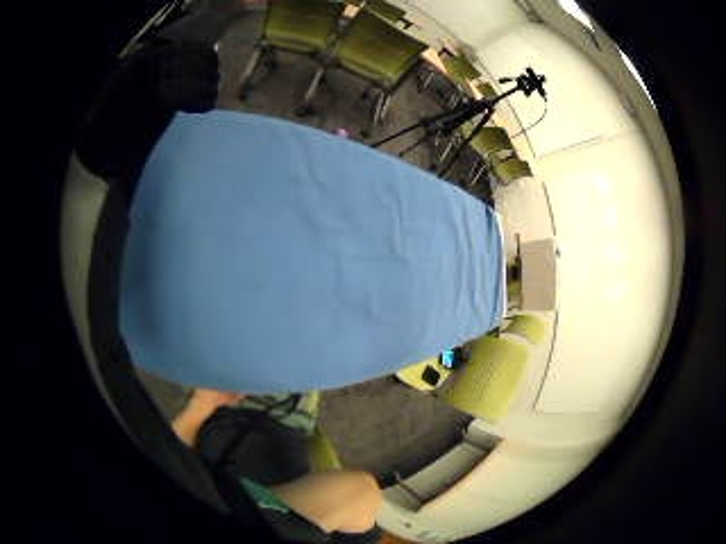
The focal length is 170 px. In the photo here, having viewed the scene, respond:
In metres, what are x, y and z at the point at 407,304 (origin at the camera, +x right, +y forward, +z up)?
(0.080, 0.341, -0.089)

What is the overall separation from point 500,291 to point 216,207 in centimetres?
87.0

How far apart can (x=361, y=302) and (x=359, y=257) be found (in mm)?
78

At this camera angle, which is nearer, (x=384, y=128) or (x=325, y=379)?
(x=325, y=379)

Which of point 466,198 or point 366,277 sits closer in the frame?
point 366,277

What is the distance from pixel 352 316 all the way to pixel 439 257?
0.26m

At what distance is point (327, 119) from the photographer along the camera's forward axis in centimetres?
106.2

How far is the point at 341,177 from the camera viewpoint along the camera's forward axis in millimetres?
289

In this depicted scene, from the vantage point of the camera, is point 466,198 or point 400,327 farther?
point 466,198

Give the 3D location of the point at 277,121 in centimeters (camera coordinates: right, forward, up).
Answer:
(-16.4, 22.7, 25.5)

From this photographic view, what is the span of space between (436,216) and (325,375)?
0.43 metres

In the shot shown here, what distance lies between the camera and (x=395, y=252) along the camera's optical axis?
33.6 centimetres

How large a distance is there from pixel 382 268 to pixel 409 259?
0.07m

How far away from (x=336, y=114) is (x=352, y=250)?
4.818ft

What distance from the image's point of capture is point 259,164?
21.4 cm

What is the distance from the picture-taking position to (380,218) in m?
0.32

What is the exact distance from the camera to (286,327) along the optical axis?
220mm

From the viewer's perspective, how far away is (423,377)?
29.10 inches

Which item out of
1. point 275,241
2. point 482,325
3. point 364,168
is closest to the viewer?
point 275,241

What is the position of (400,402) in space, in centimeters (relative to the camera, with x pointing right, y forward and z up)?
(27.5, 119.0, -121.4)

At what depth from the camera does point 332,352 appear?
0.25 metres

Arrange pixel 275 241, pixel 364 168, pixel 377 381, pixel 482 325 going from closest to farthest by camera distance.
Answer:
pixel 275 241, pixel 364 168, pixel 482 325, pixel 377 381

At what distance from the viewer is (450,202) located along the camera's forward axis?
45.8 cm
